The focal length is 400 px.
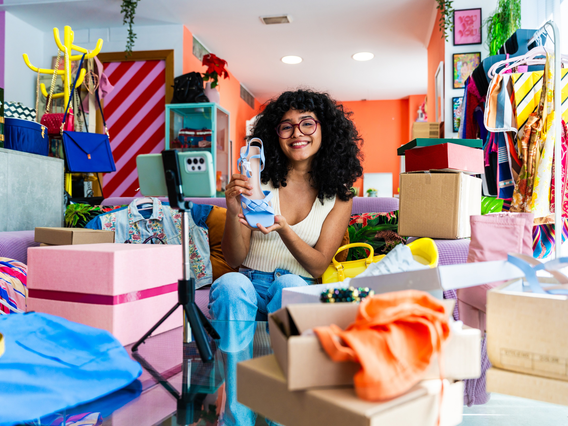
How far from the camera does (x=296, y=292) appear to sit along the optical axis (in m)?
0.59

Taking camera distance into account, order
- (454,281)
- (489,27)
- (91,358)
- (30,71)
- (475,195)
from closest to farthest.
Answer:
(454,281) → (91,358) → (475,195) → (489,27) → (30,71)

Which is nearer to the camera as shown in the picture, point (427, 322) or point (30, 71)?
point (427, 322)

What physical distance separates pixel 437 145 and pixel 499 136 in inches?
27.2

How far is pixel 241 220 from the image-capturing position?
121cm

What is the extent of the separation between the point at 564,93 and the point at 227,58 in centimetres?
440

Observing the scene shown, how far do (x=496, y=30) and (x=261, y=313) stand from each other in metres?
2.80

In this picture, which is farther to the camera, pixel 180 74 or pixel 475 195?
pixel 180 74

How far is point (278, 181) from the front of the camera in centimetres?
153

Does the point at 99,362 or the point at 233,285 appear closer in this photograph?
the point at 99,362

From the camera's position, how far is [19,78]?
4142mm

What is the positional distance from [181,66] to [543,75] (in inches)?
142

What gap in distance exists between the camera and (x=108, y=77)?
4510 millimetres

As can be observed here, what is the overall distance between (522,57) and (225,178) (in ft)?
13.1

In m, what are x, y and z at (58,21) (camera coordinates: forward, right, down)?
(4.26, -2.37, -2.02)

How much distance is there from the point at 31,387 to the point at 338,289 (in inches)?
16.1

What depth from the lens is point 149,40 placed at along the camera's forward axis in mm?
4360

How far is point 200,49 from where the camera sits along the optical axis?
4.77 m

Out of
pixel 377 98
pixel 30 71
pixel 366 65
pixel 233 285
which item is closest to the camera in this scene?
pixel 233 285

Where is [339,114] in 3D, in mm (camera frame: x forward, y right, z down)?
(1575, 222, -387)

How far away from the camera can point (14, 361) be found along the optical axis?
522mm

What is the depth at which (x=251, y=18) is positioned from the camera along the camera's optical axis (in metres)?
4.07

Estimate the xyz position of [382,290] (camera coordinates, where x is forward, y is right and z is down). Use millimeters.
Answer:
(534, 132, 104)
